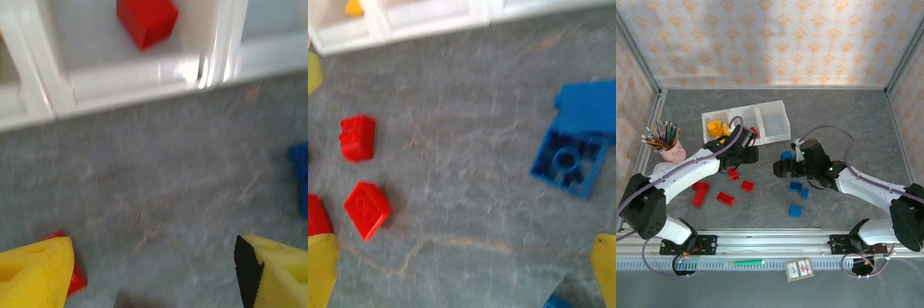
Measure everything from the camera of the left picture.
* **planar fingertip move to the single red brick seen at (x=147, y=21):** left by 0.5 cm, up by 8.0 cm
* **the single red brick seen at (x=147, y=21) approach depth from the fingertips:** 13.8 cm
